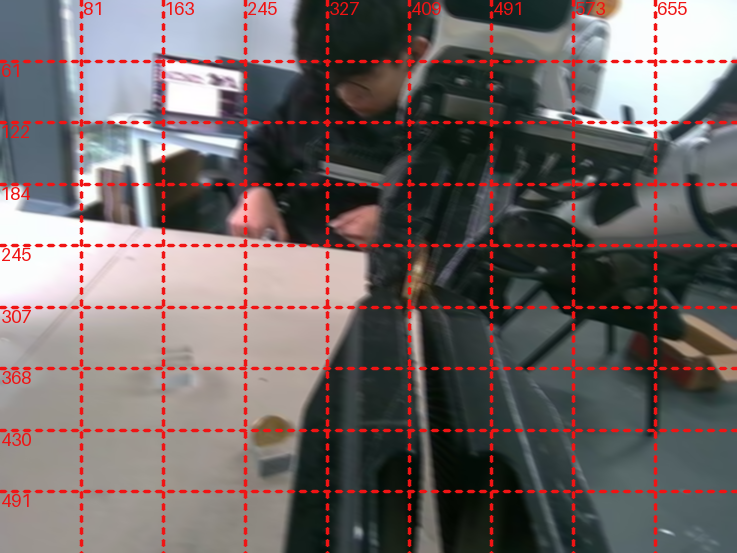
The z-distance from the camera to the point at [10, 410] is 311 mm.
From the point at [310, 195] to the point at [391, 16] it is 351 mm.
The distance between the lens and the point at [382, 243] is 107 mm.
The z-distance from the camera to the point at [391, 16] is 743 mm.
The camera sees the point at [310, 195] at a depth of 937 mm.
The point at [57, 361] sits 362 mm from the camera.
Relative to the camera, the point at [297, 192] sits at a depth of 949 mm.
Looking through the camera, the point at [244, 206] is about 907 mm away.
